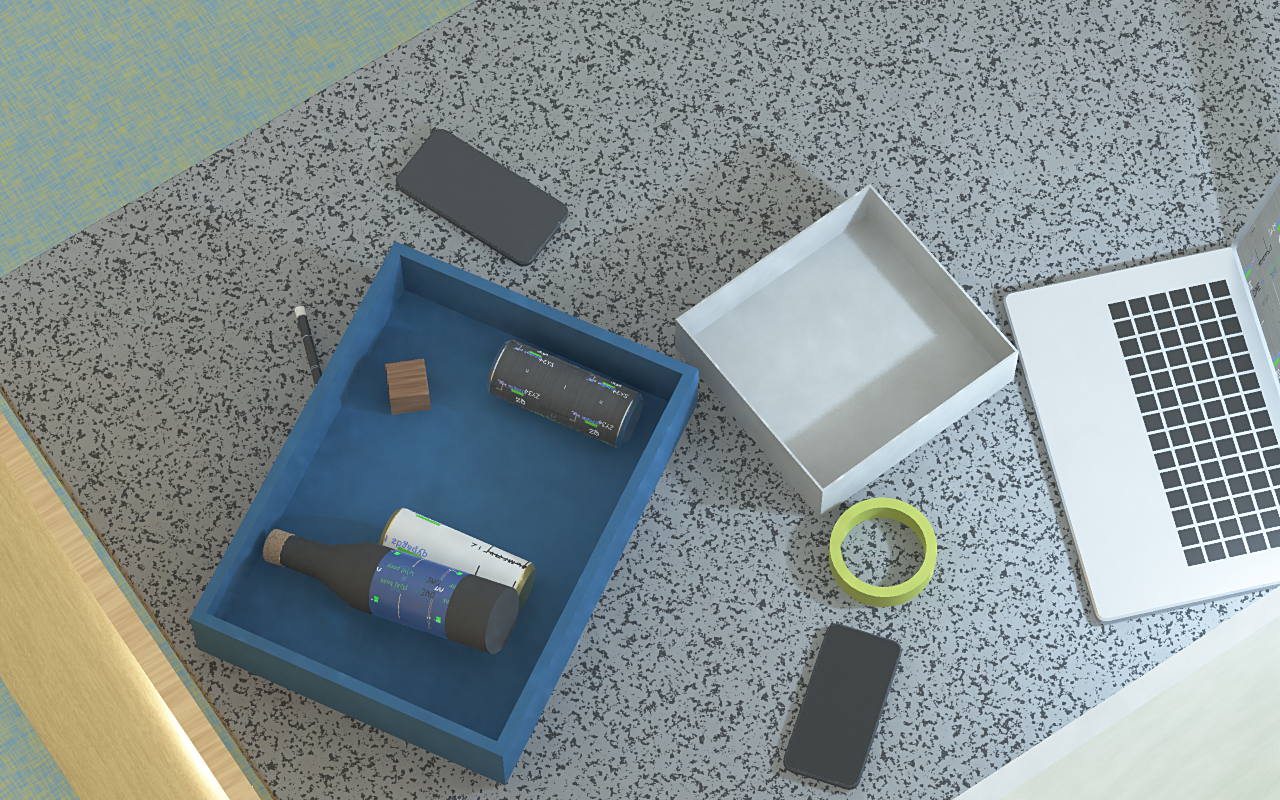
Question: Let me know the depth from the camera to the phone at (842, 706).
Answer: About 12.1 feet.

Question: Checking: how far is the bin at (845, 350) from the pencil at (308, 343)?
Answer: About 1.6 feet.

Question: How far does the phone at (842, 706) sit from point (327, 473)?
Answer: About 1.7 feet.

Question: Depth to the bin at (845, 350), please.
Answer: About 12.6 feet.

